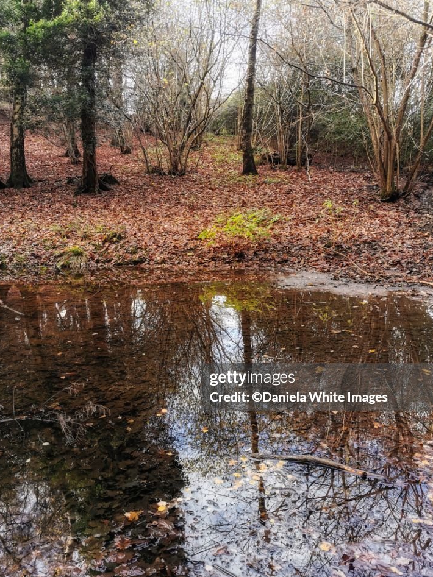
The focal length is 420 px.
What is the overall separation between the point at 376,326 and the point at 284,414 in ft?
9.68

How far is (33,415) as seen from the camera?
4356mm

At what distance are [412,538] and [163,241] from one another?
388 inches

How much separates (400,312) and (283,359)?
2.80m

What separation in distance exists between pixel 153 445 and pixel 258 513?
1201 millimetres

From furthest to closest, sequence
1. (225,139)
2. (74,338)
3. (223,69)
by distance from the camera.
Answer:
(225,139)
(223,69)
(74,338)

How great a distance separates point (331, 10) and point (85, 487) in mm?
13163

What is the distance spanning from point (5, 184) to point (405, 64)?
53.4 ft

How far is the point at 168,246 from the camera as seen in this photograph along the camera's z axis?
37.8 feet

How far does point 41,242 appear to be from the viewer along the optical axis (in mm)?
11732

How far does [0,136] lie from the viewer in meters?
24.7

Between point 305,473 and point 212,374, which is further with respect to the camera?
point 212,374

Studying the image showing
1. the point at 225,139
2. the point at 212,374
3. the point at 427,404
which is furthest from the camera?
the point at 225,139

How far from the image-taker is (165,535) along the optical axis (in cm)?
291

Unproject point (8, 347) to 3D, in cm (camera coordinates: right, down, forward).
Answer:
(-303, 86, 613)

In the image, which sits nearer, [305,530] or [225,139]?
[305,530]

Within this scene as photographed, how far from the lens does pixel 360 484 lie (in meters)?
3.33

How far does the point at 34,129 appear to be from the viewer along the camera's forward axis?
18.1 metres

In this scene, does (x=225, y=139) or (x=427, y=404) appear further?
(x=225, y=139)

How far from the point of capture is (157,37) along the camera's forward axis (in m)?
16.5

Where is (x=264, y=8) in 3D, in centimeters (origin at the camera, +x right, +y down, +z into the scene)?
(192, -1123, 1667)

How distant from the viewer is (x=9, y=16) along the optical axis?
15.1 m

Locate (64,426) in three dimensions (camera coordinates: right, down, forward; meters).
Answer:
(-1.50, 1.36, 4.16)
